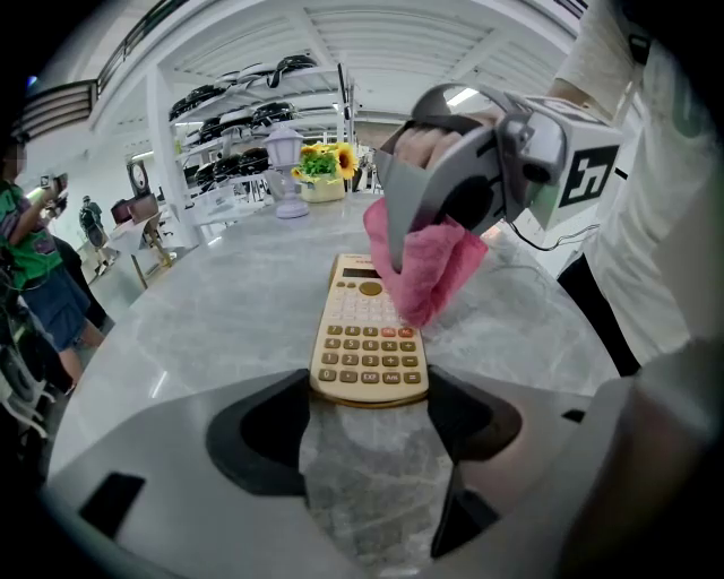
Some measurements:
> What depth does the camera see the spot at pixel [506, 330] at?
13.8 cm
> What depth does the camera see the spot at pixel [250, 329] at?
13.1 cm
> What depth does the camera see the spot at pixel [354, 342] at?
10.9 cm
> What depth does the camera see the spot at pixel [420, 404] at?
9.4 cm
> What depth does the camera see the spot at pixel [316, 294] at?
17.0 cm
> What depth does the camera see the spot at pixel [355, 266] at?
18.1 cm
